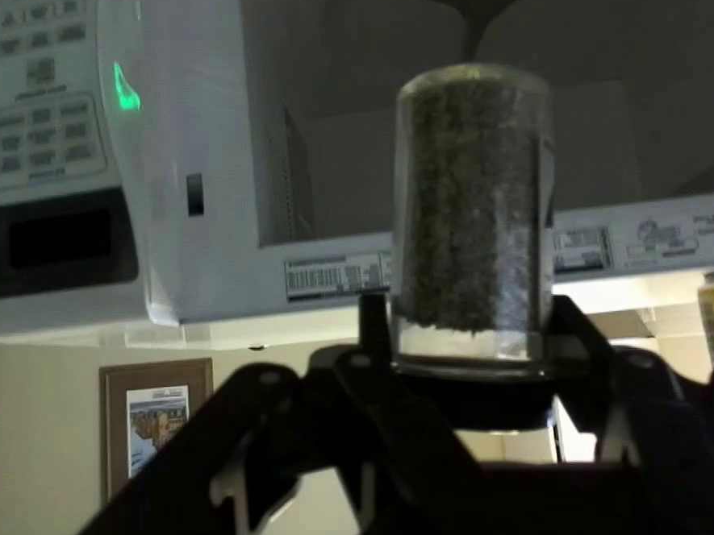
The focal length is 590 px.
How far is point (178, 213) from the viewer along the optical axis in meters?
0.320

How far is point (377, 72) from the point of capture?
0.610 metres

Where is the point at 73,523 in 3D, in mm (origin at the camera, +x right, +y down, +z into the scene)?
(-1156, 1044, 2406)

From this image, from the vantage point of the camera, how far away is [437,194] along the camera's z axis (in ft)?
0.509

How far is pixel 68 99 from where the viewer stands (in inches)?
12.01

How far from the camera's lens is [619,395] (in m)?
0.112

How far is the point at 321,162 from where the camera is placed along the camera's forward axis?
682 millimetres

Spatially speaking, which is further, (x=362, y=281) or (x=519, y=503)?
(x=362, y=281)

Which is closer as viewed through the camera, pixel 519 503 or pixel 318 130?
pixel 519 503

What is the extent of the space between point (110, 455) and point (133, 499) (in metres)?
2.668

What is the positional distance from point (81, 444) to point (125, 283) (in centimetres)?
250.6

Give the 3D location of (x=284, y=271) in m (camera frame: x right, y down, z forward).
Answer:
(-0.038, 0.002, 0.313)

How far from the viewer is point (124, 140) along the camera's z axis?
0.980 ft

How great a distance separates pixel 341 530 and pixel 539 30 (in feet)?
7.183

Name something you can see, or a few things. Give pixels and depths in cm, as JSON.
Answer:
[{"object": "microwave", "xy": [205, 275], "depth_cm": 31.5}]

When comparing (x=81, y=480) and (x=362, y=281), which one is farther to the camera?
(x=81, y=480)

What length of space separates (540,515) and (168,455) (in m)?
0.058

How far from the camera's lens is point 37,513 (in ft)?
7.904
